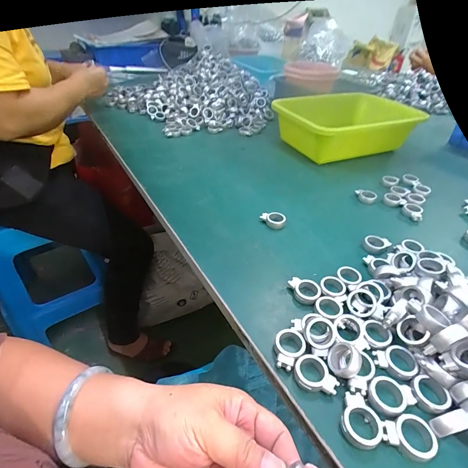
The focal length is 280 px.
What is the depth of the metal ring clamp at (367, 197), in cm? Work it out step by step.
Opposite edges: (354, 193), (377, 196)
Real size ≈ 3.6 cm
Size in the image = √((377 - 354)² + (196 - 193)²) = 23 px
Distance = focal length · real size / size in the image = 280 · 3.6 / 23 = 43.8 cm
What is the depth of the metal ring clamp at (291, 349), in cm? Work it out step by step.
Opposite edges: (289, 328), (289, 371)
Real size ≈ 3.7 cm
Size in the image = 371 - 328 = 43 px
Distance = focal length · real size / size in the image = 280 · 3.7 / 43 = 24.1 cm
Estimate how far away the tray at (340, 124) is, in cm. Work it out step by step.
Opposite edges: (278, 130), (429, 116)
Real size ≈ 30.7 cm
Size in the image = √((429 - 278)² + (130 - 116)²) = 152 px
Distance = focal length · real size / size in the image = 280 · 30.7 / 152 = 56.6 cm
